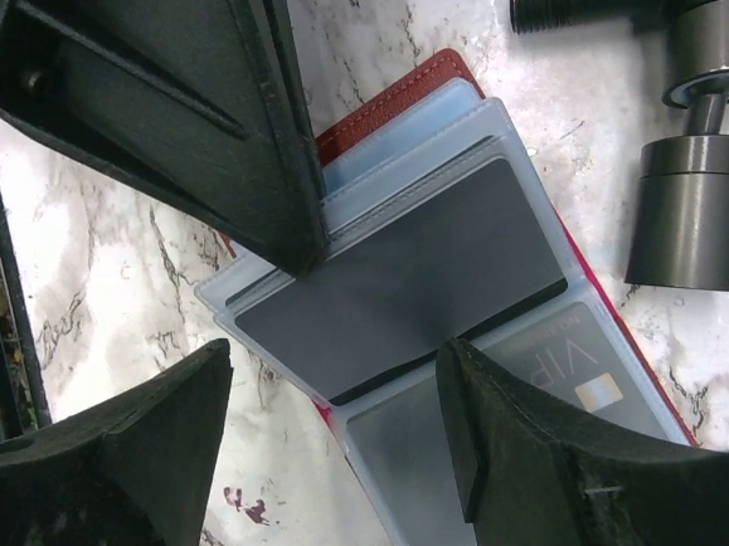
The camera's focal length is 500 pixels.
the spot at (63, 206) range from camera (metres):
0.21
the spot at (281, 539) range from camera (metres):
0.19
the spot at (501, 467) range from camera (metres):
0.09
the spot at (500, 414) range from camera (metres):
0.09
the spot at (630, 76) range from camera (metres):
0.15
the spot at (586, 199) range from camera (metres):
0.16
